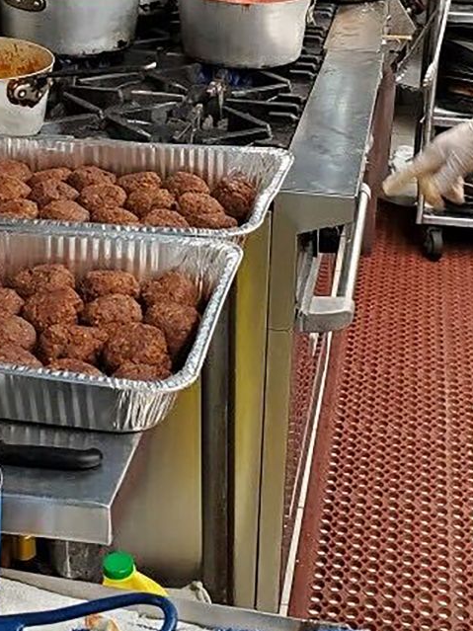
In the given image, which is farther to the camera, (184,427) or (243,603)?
(243,603)

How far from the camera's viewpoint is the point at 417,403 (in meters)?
2.95

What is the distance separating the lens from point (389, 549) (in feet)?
7.96

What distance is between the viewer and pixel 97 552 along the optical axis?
1.52m

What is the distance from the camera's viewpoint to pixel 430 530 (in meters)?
2.48

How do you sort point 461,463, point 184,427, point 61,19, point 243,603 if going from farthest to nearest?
1. point 461,463
2. point 61,19
3. point 243,603
4. point 184,427

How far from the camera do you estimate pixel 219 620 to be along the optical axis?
1127 millimetres

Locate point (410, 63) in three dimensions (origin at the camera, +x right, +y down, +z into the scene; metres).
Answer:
(0.71, -1.03, 4.44)

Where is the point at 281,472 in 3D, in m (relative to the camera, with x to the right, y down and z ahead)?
(0.08, 0.26, 1.90)

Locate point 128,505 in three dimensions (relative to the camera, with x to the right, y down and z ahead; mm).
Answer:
(-150, 261, 1602)

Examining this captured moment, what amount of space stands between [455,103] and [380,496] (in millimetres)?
1743

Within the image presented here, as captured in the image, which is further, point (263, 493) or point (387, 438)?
point (387, 438)

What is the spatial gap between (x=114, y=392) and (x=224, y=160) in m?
0.68

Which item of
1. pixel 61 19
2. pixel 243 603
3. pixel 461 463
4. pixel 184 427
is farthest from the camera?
pixel 461 463

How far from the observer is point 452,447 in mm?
2764

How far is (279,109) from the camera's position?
2093 mm

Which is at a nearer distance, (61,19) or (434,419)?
(61,19)

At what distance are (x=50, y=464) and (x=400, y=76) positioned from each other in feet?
12.1

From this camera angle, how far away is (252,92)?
2.18 meters

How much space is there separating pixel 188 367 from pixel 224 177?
607mm

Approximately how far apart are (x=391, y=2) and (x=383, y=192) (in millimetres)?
1316

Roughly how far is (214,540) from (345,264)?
1.98 ft

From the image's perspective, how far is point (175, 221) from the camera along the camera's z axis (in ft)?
5.11
